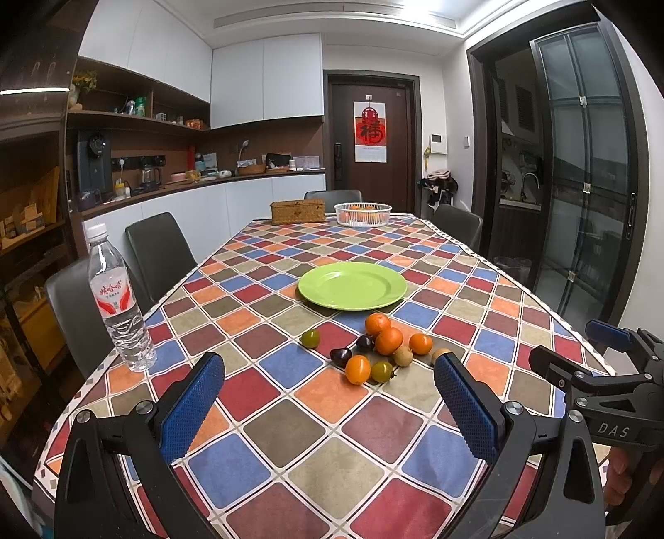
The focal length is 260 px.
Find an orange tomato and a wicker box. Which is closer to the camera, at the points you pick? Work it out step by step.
Orange tomato: pixel (390, 337), depth ≈ 32.8 cm
Wicker box: pixel (286, 212), depth ≈ 114.4 cm
Compare the depths: 32.8 < 114.4
Closer: orange tomato
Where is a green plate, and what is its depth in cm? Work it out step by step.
Position in the image: (344, 285)
Opposite edges: (298, 286), (406, 286)
Size in pixels = 406 − 298 = 108 px
True size ≈ 21.6 cm
Depth = focal length × true size ÷ size in pixels = 260 × 21.6 ÷ 108 = 52.0 cm
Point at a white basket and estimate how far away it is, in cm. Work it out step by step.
Position in the image: (351, 214)
Opposite edges: (336, 215), (389, 215)
Size in pixels = 389 − 336 = 53 px
True size ≈ 23.5 cm
Depth = focal length × true size ÷ size in pixels = 260 × 23.5 ÷ 53 = 115.3 cm
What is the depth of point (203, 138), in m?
2.019
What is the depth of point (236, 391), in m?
0.284
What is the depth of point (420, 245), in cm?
81.9
